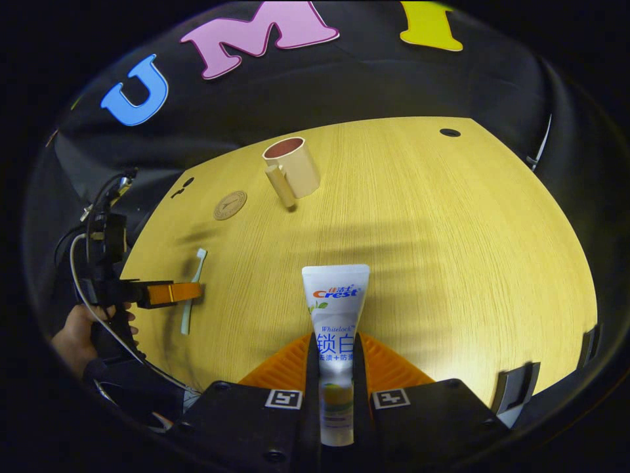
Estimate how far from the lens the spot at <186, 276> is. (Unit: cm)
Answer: It's 35.7 cm away.
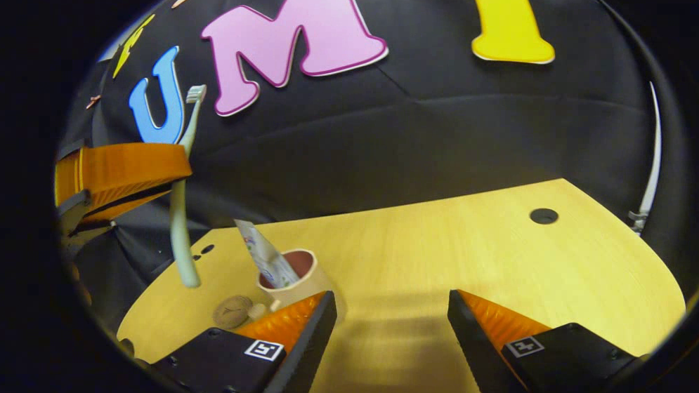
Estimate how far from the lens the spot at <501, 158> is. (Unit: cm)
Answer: It's 35.8 cm away.
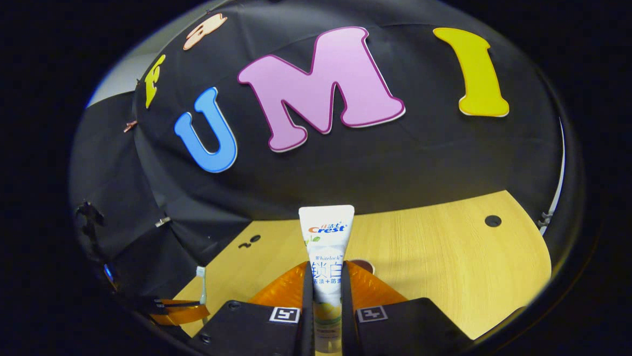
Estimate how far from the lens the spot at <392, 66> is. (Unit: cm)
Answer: It's 27.9 cm away.
